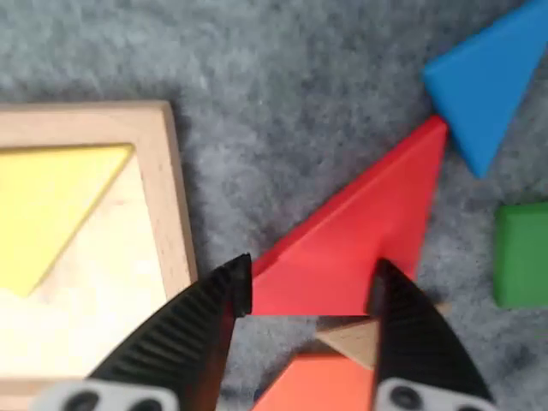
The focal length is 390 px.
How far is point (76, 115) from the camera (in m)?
0.105
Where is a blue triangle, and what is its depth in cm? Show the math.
Pixel: (476, 83)
Edge pixels: (443, 55), (523, 93)
Size in the image = √((523 - 443)² + (93 - 55)²) = 89 px
True size ≈ 2.2 cm
Depth = focal length · true size / size in the image = 390 · 2.2 / 89 = 9.6 cm
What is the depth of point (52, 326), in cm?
14.9
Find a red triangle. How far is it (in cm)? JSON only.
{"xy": [317, 270], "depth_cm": 12.3}
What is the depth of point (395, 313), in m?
0.097
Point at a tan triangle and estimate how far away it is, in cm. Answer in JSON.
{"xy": [354, 340], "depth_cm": 14.5}
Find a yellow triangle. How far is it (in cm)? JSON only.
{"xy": [52, 187], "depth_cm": 11.4}
